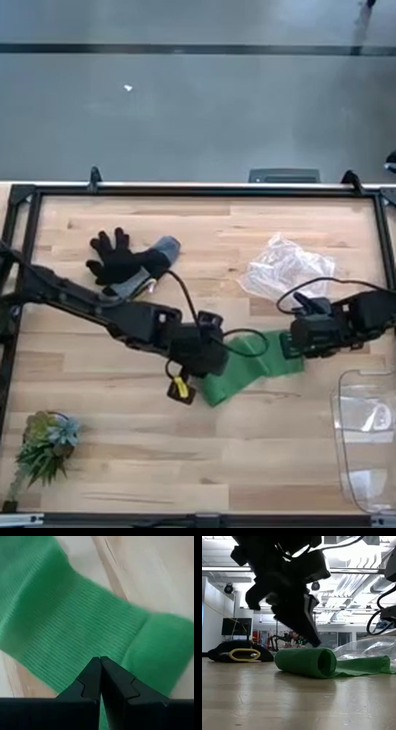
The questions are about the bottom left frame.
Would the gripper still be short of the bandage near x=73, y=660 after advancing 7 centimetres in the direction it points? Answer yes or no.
No
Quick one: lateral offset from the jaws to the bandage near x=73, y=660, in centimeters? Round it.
2 centimetres to the left
